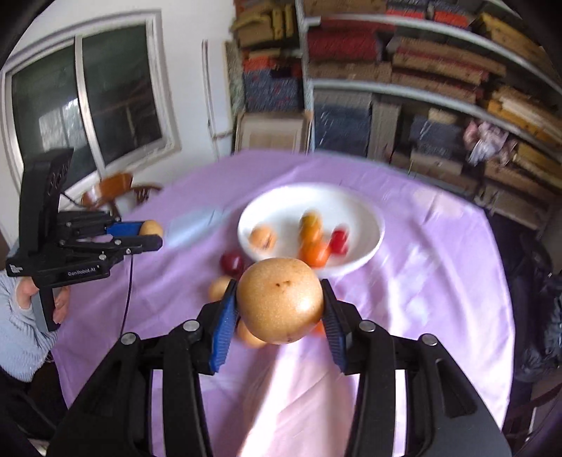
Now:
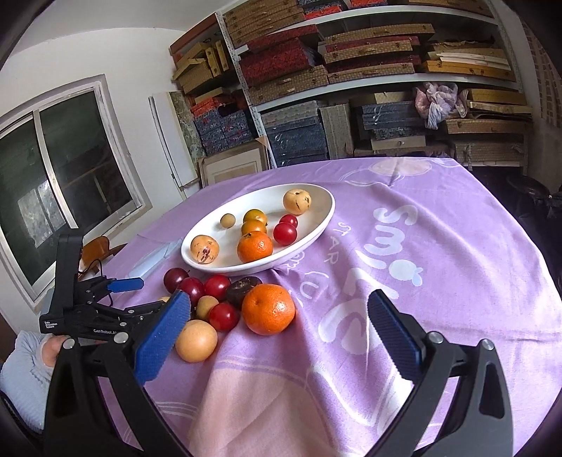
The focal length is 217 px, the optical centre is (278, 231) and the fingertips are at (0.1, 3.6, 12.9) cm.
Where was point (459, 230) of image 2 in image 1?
[466, 289]
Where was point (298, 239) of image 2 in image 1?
[348, 258]
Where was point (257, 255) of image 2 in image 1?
[315, 264]
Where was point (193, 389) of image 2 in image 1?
[249, 368]
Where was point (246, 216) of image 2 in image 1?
[306, 218]
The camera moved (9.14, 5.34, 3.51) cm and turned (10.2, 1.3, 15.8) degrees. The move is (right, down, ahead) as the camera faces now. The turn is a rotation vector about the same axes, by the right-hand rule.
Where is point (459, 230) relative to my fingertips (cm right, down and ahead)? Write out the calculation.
Same point in image 1: (466, 289)
Lens distortion: too large to triangulate
Estimated depth ~ 21.1 cm
Right of the camera ~ 24.0 cm
Down from the camera ~ -0.2 cm
From the fingertips = (right, down, depth) - fingertips = (24.0, -0.2, 21.1) - (0.1, 3.6, 12.9) = (23.9, -3.8, 8.2) cm
Is that point where the fingertips would close? no
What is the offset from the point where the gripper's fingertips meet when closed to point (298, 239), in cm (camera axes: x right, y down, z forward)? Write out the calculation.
Same point in image 1: (348, 258)
Lens distortion: small
With the camera's turn undone = (348, 258) rotated by (-10.2, -1.3, -15.8) degrees = (355, 277)
Shift in x = 355 - 298 = 57 px
Pixels from centre = 355 - 278 = 77 px
Depth = (focal length * move right - pixels from centre * move ahead) / shift = (217 * 9.14 - 77 * 3.51) / 57 = (1983.38 - 270.27) / 57 = 1713.11 / 57 = 30.1 cm
Right of the camera = (x - centre x) * depth / focal length = (298 - 278) * 30.1 / 217 = 2.8 cm
Down from the camera = (y - centre y) * depth / focal length = (239 - 231) * 30.1 / 217 = 1.1 cm
From the fingertips = (right, down, depth) - fingertips = (2.8, 1.1, 30.1) - (0.1, 3.6, 12.9) = (2.7, -2.5, 17.2) cm
Is that point where the fingertips would close? no
